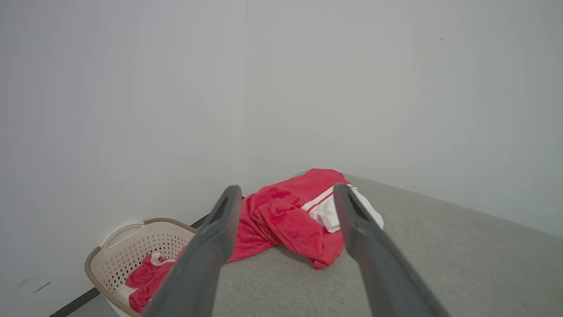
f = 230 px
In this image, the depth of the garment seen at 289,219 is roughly 0.303 metres.
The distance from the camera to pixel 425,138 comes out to 0.603 metres.
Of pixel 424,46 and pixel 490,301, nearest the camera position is pixel 490,301.
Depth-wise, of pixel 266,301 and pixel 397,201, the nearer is pixel 266,301.
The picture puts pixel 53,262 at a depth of 0.504 metres.
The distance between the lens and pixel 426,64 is 0.555 metres.
